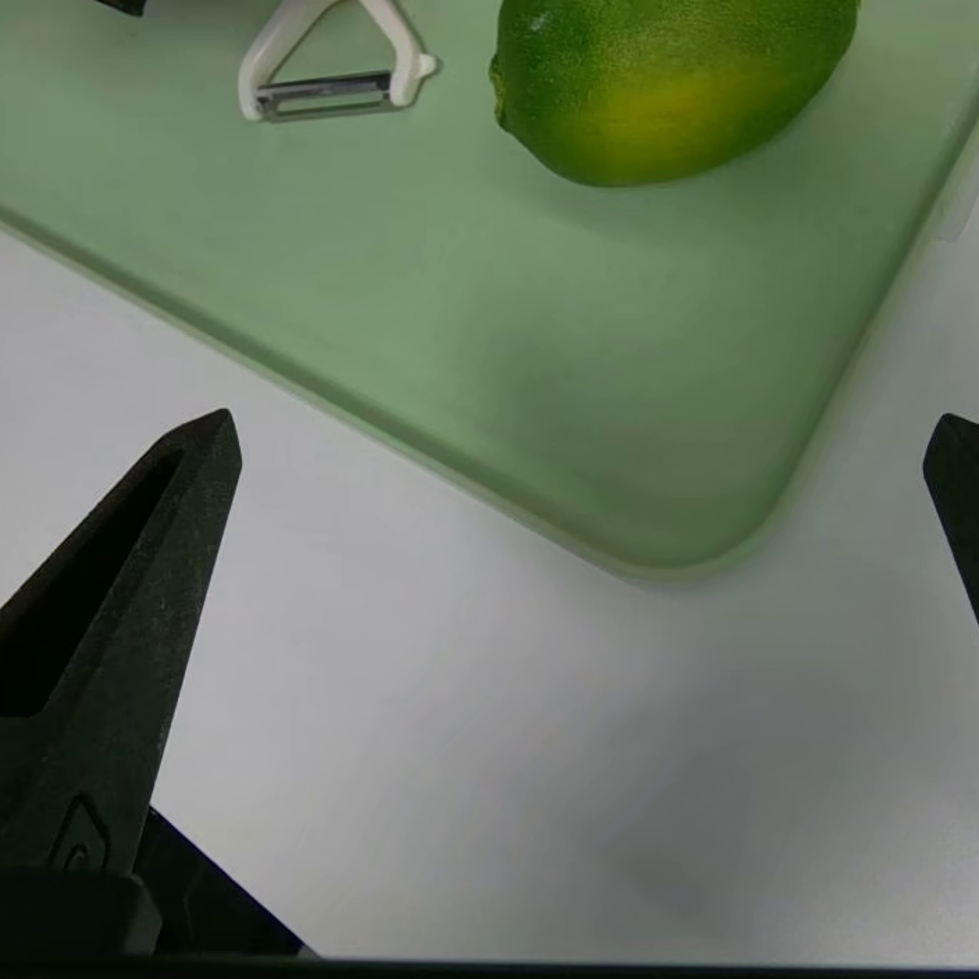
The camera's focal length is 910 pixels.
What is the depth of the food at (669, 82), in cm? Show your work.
Actual size ≈ 7.7 cm
Edge pixels: (492, 82), (825, 82)
Size in the image = 825 - 492 = 333 px
Depth = focal length · actual size / size in the image = 910 · 7.7 / 333 = 21.0 cm
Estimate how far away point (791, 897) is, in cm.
21.7
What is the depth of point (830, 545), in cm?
22.3
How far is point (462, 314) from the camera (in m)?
0.267
